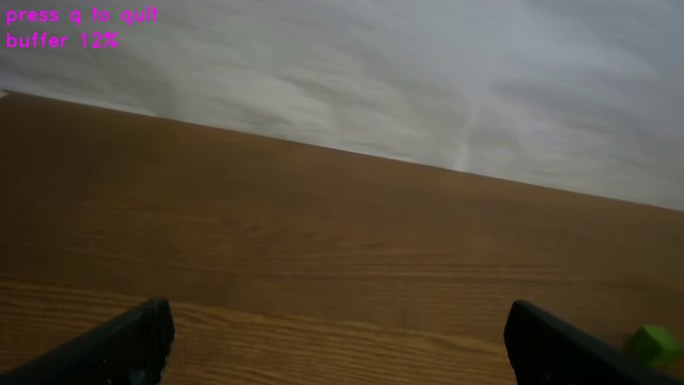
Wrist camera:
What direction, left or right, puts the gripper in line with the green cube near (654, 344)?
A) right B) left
A
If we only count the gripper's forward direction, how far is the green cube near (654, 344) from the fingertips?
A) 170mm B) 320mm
A
